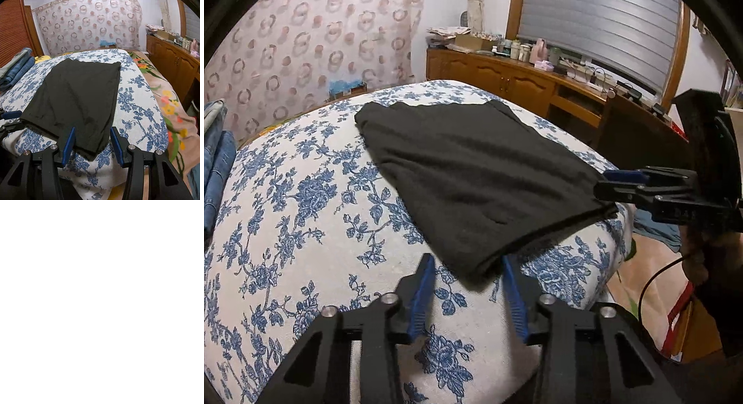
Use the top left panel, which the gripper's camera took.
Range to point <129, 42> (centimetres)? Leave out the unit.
179.5
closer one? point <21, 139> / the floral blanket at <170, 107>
point <21, 139>
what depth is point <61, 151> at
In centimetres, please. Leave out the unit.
6.9
